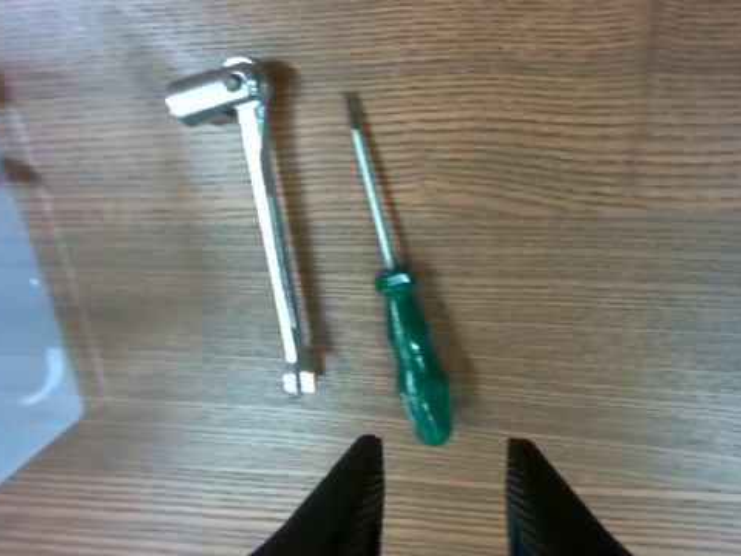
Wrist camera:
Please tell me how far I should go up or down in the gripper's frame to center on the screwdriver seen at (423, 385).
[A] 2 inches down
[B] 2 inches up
A

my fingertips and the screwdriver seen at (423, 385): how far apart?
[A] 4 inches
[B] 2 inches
A

